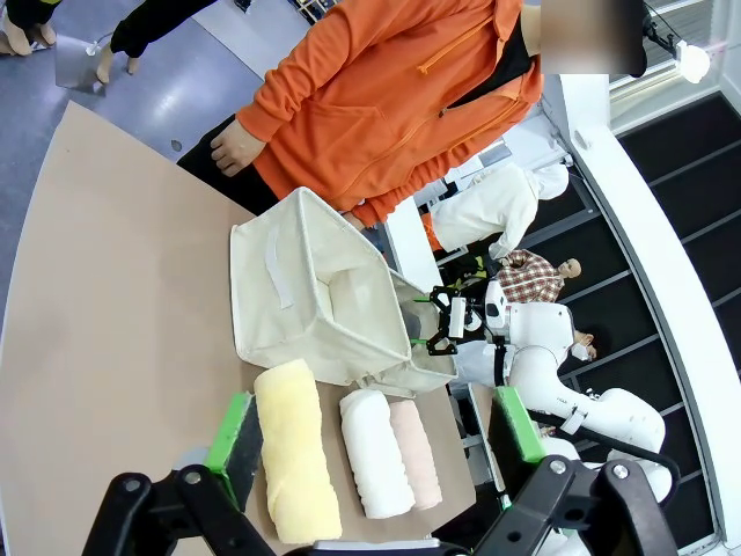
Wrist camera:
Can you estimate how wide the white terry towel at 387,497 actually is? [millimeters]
77 mm
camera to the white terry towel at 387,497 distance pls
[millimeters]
584 mm
